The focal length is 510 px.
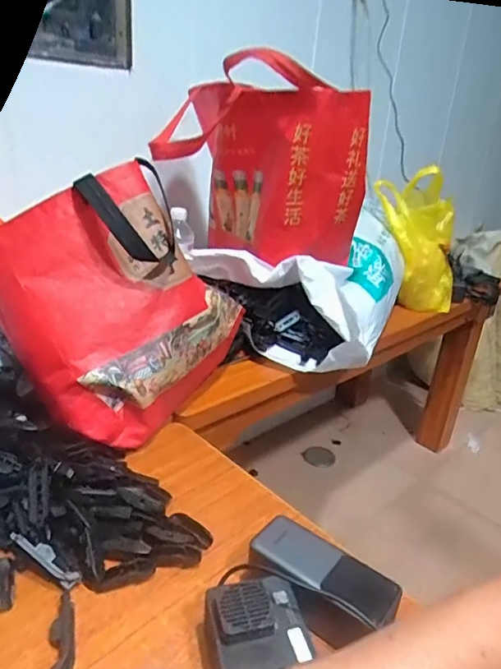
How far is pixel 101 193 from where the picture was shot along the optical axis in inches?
23.40

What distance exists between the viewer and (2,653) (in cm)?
40.2

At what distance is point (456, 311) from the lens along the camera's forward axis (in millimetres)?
1311

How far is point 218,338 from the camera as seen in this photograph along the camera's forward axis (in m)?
0.723

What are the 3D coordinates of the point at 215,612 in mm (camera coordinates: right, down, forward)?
(-27, 215, 393)

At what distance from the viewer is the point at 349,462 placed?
1740mm

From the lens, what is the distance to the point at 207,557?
49.7 centimetres

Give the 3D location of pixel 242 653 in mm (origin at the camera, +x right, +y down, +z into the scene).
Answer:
(-6, 236, 375)

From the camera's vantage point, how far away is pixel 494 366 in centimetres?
205.6

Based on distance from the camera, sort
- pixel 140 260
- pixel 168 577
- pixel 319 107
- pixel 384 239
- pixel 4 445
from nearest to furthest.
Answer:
1. pixel 168 577
2. pixel 4 445
3. pixel 140 260
4. pixel 319 107
5. pixel 384 239

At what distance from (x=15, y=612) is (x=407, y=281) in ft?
3.375

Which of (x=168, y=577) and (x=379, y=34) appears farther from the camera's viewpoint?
(x=379, y=34)

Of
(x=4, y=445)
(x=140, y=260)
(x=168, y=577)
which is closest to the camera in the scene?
(x=168, y=577)

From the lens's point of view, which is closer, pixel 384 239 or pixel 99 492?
pixel 99 492

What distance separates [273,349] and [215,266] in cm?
18.9

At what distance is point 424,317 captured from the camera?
1.235 metres

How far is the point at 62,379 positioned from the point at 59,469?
0.112 metres

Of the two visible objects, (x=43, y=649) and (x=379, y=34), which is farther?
(x=379, y=34)

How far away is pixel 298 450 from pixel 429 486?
0.409 metres

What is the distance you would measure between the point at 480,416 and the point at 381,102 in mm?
1200

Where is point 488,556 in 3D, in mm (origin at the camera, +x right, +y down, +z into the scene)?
(651, 608, 1388)

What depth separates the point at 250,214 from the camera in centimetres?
94.3

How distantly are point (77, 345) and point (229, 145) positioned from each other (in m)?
0.484
